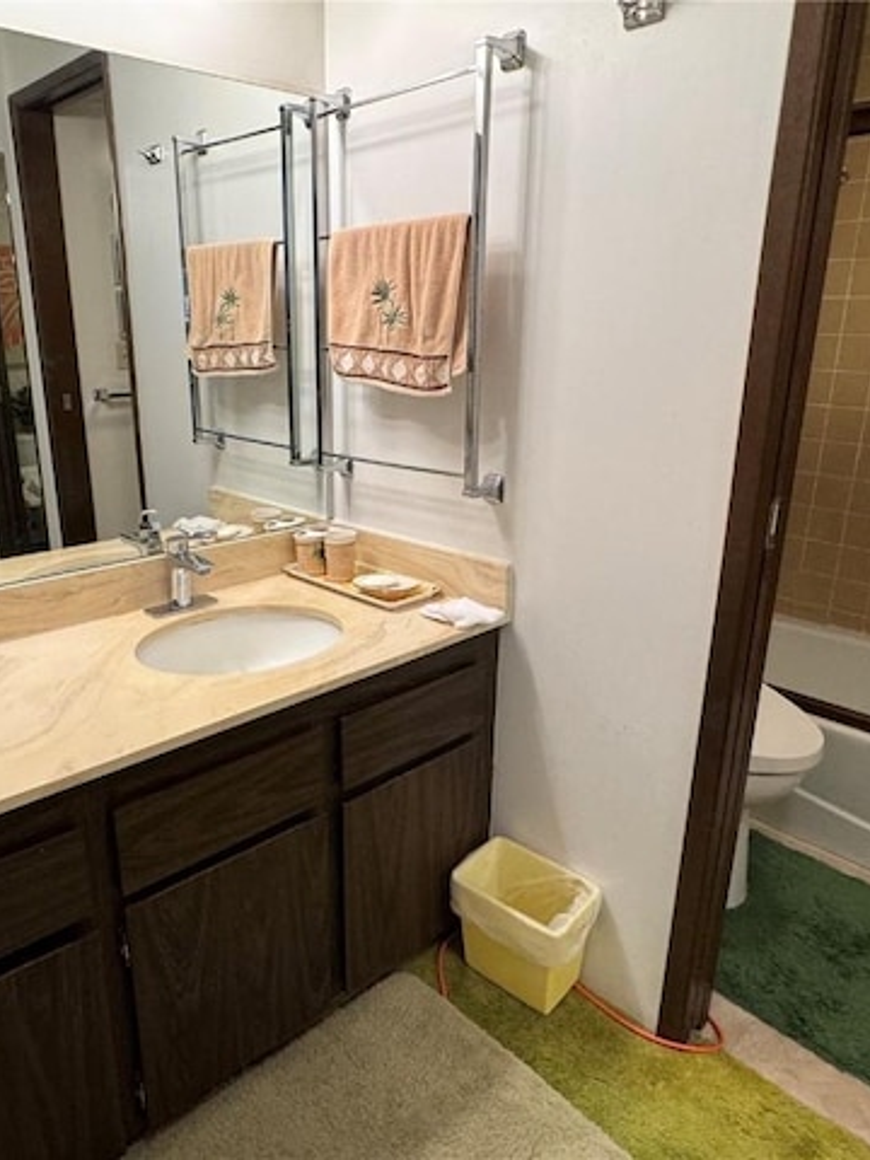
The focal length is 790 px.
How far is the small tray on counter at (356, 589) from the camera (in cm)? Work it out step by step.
Edges: (284, 575), (442, 591)
Actual size ≈ 34.3 cm
Apparent size = √((442 - 284)² + (591 - 575)²) = 159 px
Depth = focal length · actual size / apparent size = 790 · 34.3 / 159 = 170.4 cm
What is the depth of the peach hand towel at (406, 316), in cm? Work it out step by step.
Edges: (412, 219), (413, 394)
Actual size ≈ 33.4 cm
Apparent size = √((413 - 412)² + (394 - 219)²) = 175 px
Depth = focal length · actual size / apparent size = 790 · 33.4 / 175 = 150.8 cm
